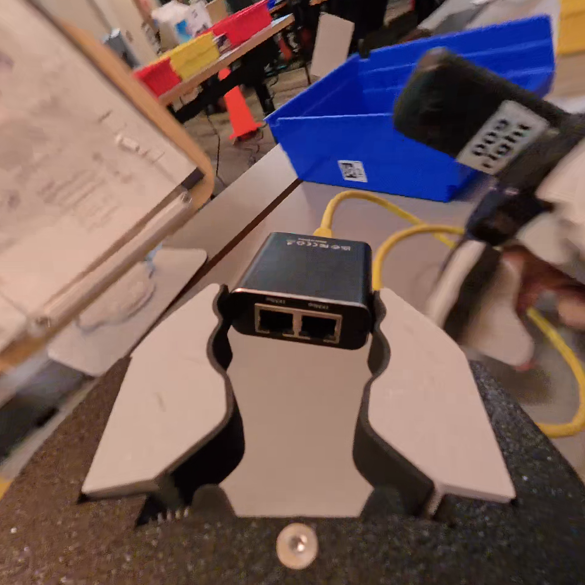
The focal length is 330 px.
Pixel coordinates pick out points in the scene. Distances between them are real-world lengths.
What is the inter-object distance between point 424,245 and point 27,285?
0.383 metres

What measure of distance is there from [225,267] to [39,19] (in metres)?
0.310

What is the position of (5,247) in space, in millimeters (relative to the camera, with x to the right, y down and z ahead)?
(-258, -39, 309)

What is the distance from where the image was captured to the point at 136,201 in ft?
1.231

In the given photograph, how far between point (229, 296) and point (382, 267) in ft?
0.851

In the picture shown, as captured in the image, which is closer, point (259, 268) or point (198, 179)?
point (259, 268)

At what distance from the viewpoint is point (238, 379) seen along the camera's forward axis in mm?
313

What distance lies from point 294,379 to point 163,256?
0.363 meters

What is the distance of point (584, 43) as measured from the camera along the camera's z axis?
20.47 inches

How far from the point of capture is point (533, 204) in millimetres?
179

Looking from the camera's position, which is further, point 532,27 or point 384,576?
point 532,27

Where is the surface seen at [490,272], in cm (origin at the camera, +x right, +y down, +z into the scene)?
(10.5, -1.0, 17.6)

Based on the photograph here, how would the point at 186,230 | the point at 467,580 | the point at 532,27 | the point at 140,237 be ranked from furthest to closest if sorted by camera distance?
the point at 186,230 > the point at 532,27 > the point at 140,237 > the point at 467,580

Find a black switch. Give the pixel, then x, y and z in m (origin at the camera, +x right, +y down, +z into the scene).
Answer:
[302,286], at (0.004, -0.002, 0.123)

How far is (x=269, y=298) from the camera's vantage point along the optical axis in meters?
0.119

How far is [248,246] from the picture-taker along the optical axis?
0.484 m

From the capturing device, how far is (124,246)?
0.356 m

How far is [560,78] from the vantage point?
0.490 metres
